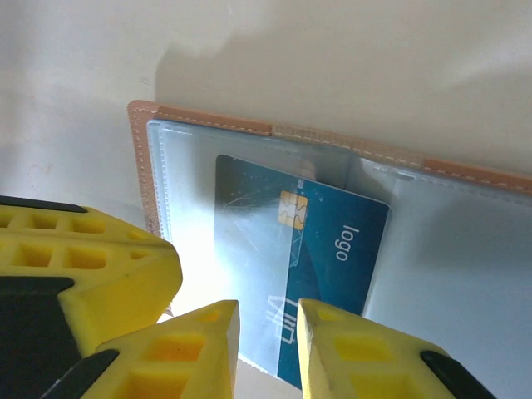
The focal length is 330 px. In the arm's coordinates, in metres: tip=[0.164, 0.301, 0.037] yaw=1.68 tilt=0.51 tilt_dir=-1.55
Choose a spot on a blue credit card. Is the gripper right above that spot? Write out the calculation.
Blue credit card: at (296, 237)
Going straight down, the gripper lands at: (290, 288)
Gap right in the picture: about 0.001 m
Gap up in the picture: about 0.020 m
Picture right, in the arm's axes = (cos(yaw), sin(yaw)) = (cos(1.68), sin(1.68)) = (-0.109, 0.994)
Picture up, in the arm's axes = (-sin(yaw), cos(yaw)) = (-0.994, -0.109)
Move = gap right * picture right + gap up * picture up = 0.001 * (-0.109, 0.994) + 0.020 * (-0.994, -0.109) = (-0.020, -0.001) m
New position = tip + move = (0.164, 0.301) + (-0.020, -0.001) = (0.144, 0.300) m
Length of the move = sqrt((-0.020)^2 + (-0.001)^2) = 0.02002 m
Lined up (within 0.02 m)? 0.02002 >= 0.02, so no
